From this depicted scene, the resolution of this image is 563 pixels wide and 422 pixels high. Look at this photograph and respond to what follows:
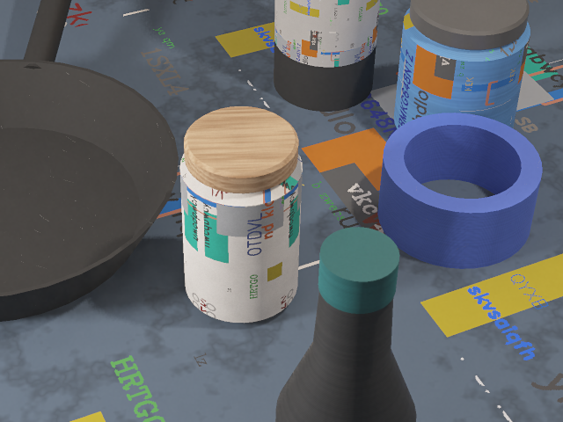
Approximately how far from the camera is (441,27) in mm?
809

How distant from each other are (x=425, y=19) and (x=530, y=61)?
18.4 centimetres

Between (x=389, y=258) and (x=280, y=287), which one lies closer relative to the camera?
(x=389, y=258)

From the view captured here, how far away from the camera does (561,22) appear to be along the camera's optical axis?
101.3 centimetres

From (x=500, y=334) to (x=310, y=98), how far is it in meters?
0.251

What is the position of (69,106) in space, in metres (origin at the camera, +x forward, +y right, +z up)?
(0.878, -0.151, 0.074)

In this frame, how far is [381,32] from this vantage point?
997 mm

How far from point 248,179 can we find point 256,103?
255mm

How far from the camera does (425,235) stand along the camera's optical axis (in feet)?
2.565

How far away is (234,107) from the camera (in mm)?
717

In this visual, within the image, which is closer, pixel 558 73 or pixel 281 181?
pixel 281 181

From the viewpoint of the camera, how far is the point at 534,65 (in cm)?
96.6

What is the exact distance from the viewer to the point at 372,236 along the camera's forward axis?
472 millimetres

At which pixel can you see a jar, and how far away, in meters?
(462, 59), 0.814 meters

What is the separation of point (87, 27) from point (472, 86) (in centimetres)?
33.6

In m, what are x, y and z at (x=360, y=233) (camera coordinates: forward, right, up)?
(0.473, 0.030, -0.009)

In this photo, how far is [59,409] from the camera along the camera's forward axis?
69.9cm

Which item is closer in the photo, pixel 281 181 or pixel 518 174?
pixel 281 181
